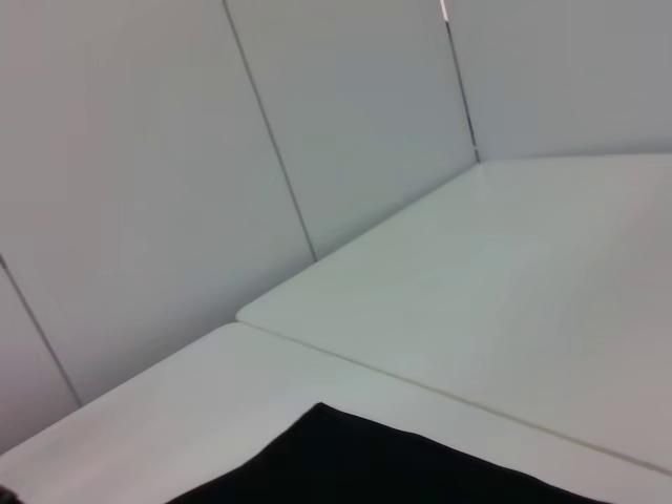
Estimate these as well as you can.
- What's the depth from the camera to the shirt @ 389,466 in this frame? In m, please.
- The distance from the camera to the shirt @ 389,466 is 0.50 m.
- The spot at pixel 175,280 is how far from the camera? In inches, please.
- The distance from the camera to the spot at pixel 175,280 is 35 in.
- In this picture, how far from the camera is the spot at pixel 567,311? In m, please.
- Seen from the camera, the spot at pixel 567,311 lies at a depth of 0.63 m.
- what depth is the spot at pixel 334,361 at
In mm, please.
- Looking through the camera, the spot at pixel 334,361 is about 680 mm away.
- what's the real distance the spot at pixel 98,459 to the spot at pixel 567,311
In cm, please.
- Measured point to point, the spot at pixel 98,459 and the spot at pixel 567,311 are 49 cm apart.
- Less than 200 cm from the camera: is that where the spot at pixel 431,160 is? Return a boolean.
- True
